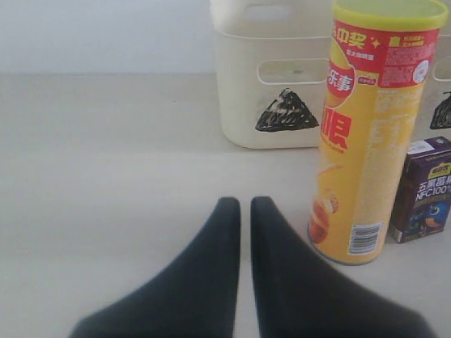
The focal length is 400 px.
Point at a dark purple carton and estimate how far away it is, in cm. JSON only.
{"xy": [435, 161], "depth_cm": 30.8}
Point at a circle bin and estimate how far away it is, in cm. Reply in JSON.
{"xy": [273, 29], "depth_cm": 63.9}
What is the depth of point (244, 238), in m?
0.113
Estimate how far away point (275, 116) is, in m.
0.453
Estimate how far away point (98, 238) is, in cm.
36.2
